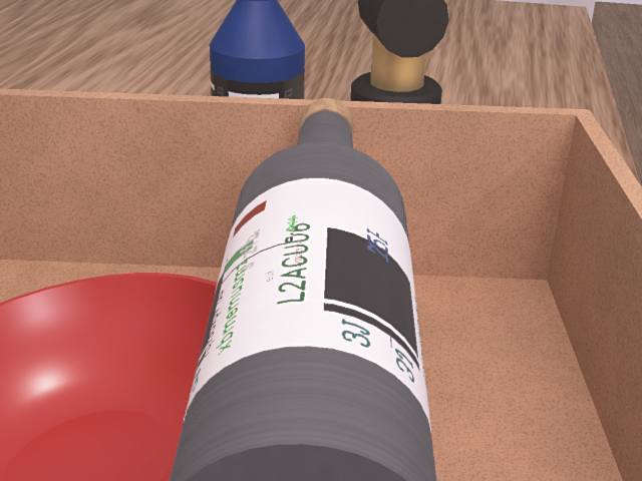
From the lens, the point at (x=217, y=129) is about 54.6 cm away.
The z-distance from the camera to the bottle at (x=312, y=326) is 25.8 cm.
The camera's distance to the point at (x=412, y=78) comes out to 81.7 cm.
